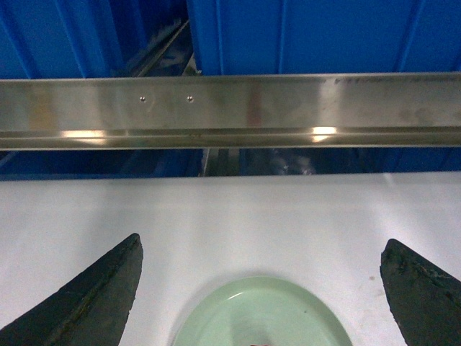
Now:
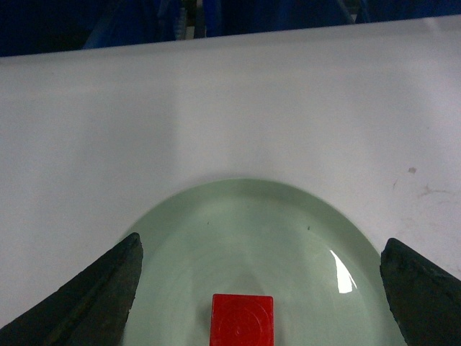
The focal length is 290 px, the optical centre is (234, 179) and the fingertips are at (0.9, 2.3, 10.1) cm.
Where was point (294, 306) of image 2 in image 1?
out of view
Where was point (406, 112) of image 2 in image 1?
[370, 236]
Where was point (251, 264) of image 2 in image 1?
[270, 332]
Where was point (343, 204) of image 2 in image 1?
[327, 297]
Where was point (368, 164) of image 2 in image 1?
[344, 271]
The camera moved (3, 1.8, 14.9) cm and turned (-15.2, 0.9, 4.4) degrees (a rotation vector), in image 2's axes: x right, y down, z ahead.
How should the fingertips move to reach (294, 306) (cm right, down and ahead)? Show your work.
Match in image 1: out of view, so can't triangulate
Estimated depth ≈ 17.4 cm
Right of the camera = (x − centre x) × depth ÷ focal length = (294 − 234) × 17.4 ÷ 290 = 3.6 cm
Down from the camera = (y − centre y) × depth ÷ focal length = (306 − 179) × 17.4 ÷ 290 = 7.6 cm
Offset = (right, down, depth) − fingertips = (3.6, 7.6, 17.4) − (0.9, 2.3, 10.1) = (2.7, 5.3, 7.3) cm
Between the fingers? no
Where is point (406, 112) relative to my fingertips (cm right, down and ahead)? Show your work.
Match in image 1: (370, 236)
Lens distortion: small
With the camera's turn undone = (370, 236) rotated by (15.2, -0.9, -4.4) degrees = (364, 148)
Shift in x = 364 − 406 = -42 px
Pixels from centre = 364 − 234 = 130 px
Depth = (focal length × move right − pixels from centre × move ahead) ÷ shift = (290 × 3 − 130 × 14.9) ÷ (-42) = (870 − 1937) ÷ (-42) = -1067 ÷ (-42) = 25.4 cm
Right of the camera ≈ 15.2 cm
Down from the camera ≈ -5.9 cm
Offset = (right, down, depth) − fingertips = (15.2, -5.9, 25.4) − (0.9, 2.3, 10.1) = (14.3, -8.2, 15.3) cm
Between the fingers? no
